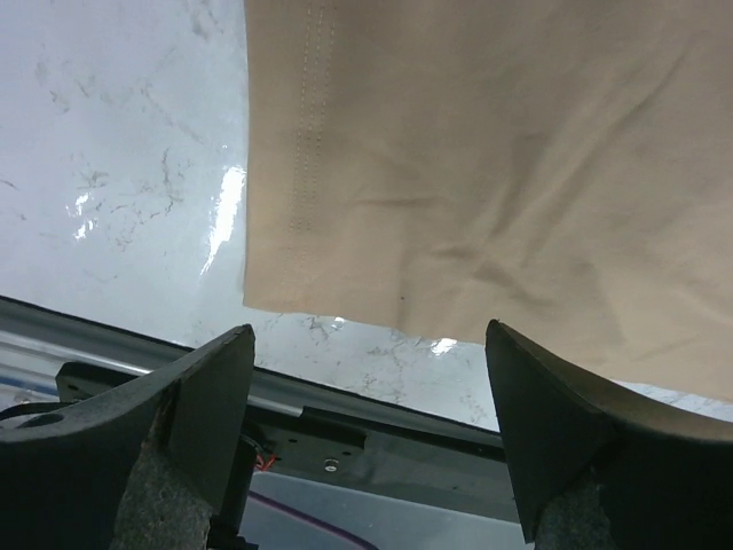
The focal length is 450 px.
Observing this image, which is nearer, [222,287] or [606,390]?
[606,390]

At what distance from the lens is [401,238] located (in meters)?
0.176

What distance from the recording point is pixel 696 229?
0.162m

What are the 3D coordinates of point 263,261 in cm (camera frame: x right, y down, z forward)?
(-4.6, -0.6, 18.9)

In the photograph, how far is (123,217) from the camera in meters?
0.178

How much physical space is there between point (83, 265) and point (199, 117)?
107 mm

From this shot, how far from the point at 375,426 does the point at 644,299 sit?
186mm

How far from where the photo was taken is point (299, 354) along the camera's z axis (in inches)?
9.66

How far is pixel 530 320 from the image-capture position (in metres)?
0.208

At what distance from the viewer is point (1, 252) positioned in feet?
0.656

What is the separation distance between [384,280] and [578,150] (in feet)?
0.296

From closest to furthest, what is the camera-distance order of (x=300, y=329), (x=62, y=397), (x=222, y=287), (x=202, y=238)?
(x=202, y=238) < (x=222, y=287) < (x=300, y=329) < (x=62, y=397)

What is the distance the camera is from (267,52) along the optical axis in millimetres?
127

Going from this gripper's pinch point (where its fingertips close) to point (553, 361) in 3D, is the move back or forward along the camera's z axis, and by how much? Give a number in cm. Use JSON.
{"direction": "back", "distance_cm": 4.3}

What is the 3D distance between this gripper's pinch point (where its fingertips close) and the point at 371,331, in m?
0.076

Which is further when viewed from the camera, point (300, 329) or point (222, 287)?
point (300, 329)

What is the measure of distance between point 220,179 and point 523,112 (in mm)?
105

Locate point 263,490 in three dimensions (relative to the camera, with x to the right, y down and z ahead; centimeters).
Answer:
(-9.3, 18.3, 38.0)

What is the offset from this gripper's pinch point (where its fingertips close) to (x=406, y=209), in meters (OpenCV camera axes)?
(0.014, -0.043, 0.016)

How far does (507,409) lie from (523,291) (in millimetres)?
80

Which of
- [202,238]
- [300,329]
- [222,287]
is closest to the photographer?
[202,238]

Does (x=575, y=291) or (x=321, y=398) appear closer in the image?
(x=575, y=291)

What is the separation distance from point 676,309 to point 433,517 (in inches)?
13.15

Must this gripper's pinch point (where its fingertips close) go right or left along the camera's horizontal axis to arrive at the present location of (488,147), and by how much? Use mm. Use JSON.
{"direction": "right", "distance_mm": 39}

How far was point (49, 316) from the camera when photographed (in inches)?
9.32

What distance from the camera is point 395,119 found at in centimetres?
13.9

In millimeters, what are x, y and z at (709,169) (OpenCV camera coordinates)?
(109, -35, 144)
